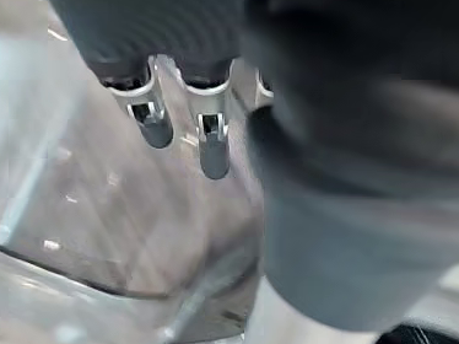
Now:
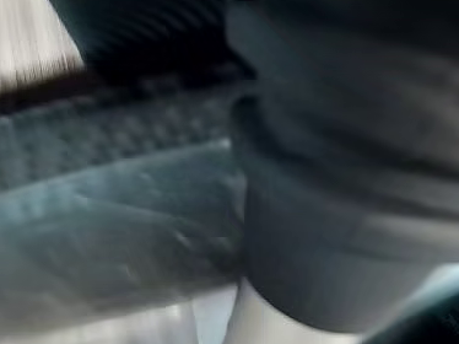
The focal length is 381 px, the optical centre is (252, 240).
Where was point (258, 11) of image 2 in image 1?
on the gripper
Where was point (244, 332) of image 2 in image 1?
moved
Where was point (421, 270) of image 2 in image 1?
on the gripper
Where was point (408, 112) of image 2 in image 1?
on the gripper
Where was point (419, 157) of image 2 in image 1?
on the gripper
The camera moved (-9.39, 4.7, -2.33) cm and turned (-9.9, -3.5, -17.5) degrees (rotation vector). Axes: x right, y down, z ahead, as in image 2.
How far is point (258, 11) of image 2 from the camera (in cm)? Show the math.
Match in image 1: it moves with the camera, so can't triangulate
Depth by eye ≈ 6.2 cm
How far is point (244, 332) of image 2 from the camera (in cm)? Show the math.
Match in image 1: it moved, so can't triangulate
Depth by eye ≈ 11.1 cm
